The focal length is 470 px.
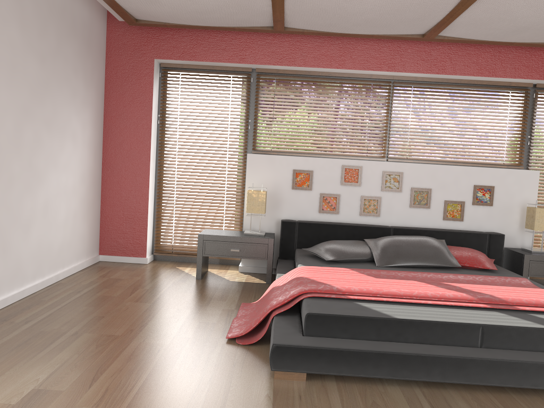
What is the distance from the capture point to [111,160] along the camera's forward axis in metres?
4.85

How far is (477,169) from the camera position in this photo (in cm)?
467

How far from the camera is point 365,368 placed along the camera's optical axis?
232 centimetres

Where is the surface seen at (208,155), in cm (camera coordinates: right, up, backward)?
(-67, 51, -501)

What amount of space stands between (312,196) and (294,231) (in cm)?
42

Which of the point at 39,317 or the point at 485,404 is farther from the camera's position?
the point at 39,317

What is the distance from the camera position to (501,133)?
193 inches

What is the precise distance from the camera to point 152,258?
5.09 meters

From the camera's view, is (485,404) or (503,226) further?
(503,226)

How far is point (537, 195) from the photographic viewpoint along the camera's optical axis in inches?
184

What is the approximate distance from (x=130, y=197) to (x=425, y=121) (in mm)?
3169

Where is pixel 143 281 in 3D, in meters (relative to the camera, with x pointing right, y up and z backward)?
(-1.13, -0.69, -4.16)

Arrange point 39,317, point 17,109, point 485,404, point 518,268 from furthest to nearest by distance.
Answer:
1. point 518,268
2. point 17,109
3. point 39,317
4. point 485,404

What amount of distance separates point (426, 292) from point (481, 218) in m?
2.20

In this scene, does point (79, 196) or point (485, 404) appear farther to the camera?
point (79, 196)

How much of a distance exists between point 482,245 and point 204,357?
3111 millimetres

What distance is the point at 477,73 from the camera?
15.4 ft

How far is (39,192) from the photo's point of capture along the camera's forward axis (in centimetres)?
365

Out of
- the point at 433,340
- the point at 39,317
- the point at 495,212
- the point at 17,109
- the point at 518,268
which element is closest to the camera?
the point at 433,340

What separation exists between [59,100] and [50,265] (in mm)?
1361

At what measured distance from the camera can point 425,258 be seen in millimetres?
3901

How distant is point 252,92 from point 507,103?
2.68 meters

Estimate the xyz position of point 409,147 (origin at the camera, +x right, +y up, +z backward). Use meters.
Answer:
(1.44, 0.59, -4.94)
